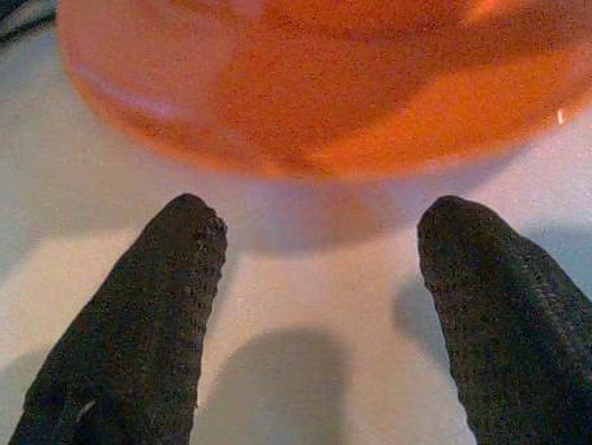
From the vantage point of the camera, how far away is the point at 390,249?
0.443 ft

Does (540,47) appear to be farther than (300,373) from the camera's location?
Yes

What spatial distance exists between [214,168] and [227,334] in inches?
1.81

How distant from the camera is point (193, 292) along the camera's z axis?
0.271ft

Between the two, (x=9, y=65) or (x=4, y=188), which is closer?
(x=4, y=188)

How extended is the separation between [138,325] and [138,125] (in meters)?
0.10

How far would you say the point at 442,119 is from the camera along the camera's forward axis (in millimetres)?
147

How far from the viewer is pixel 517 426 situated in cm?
7.0

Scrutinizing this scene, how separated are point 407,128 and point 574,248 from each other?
52 millimetres

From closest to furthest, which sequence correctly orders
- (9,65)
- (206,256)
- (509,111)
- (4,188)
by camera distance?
(206,256) → (509,111) → (4,188) → (9,65)

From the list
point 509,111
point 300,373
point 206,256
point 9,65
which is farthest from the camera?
point 9,65

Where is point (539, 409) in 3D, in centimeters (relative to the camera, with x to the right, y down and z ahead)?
(2.9, 2.2, 6.6)

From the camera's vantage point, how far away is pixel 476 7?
178 millimetres

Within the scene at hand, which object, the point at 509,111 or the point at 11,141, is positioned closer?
the point at 509,111

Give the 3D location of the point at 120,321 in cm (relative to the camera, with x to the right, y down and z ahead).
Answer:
(-2.3, 1.3, 6.8)

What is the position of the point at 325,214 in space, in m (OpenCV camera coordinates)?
(0.008, -0.002, 0.143)

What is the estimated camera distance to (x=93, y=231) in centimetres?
15.2

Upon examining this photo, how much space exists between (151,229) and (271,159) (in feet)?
0.20

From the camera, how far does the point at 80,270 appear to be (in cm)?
14.5

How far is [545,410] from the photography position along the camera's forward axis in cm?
6.5

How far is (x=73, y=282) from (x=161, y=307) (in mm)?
85

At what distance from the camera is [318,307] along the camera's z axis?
12.8cm

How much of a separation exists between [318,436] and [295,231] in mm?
51
